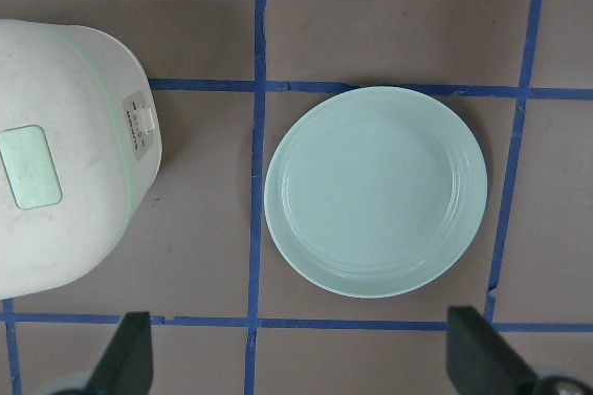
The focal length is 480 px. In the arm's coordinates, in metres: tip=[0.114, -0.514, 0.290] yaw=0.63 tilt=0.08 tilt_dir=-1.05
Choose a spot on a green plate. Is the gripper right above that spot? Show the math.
Green plate: at (375, 185)
Spot straight below the gripper: (277, 156)
Error right in the image ≈ 0.093 m
Error up in the image ≈ -0.034 m
Image right, in the arm's axes = (cos(yaw), sin(yaw)) = (cos(0.63), sin(0.63)) = (0.808, 0.589)
Image up, in the arm's axes = (-sin(yaw), cos(yaw)) = (-0.589, 0.808)
Move = error right * image right + error up * image up = 0.093 * (0.808, 0.589) + (-0.034) * (-0.589, 0.808) = (0.095, 0.027) m
New position = tip + move = (0.114, -0.514) + (0.095, 0.027) = (0.209, -0.487) m
Distance to move = sqrt(0.095^2 + 0.027^2) = 0.099 m
Lined up (within 0.02 m)? 0.099 >= 0.02, so no
